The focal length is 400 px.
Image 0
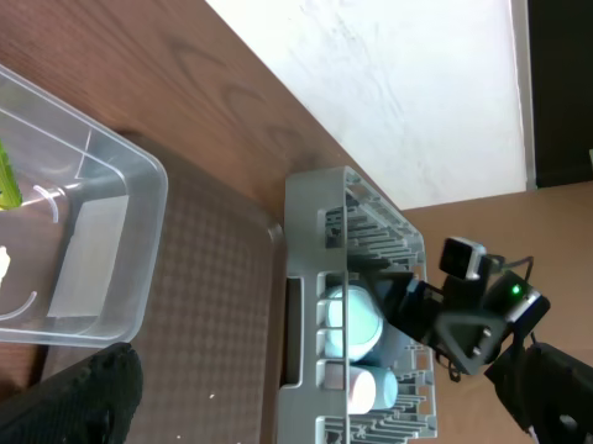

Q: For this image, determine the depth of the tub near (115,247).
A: 299mm
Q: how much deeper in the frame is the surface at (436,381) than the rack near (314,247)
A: 420mm
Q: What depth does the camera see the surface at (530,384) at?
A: 88mm
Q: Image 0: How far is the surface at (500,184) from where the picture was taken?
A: 1019mm
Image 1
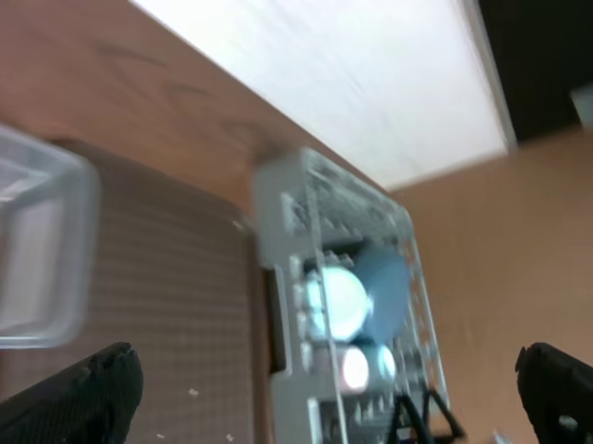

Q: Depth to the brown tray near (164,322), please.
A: 436mm
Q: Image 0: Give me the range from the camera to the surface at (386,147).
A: 873mm
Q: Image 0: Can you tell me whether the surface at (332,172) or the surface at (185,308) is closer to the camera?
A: the surface at (185,308)
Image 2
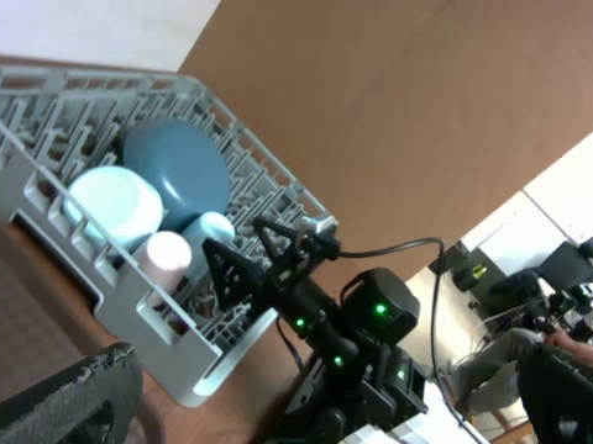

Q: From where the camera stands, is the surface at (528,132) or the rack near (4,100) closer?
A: the rack near (4,100)
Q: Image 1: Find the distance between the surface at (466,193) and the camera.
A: 1053mm
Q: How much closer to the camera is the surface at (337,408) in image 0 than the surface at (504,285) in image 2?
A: 2662mm
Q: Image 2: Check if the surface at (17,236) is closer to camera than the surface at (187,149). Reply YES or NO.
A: YES
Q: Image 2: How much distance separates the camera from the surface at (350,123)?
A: 937mm
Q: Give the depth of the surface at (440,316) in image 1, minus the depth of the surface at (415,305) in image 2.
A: 601mm
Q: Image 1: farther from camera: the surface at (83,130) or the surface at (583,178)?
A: the surface at (583,178)
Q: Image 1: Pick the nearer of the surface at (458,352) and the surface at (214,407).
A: the surface at (214,407)
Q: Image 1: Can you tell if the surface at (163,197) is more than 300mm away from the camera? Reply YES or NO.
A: YES
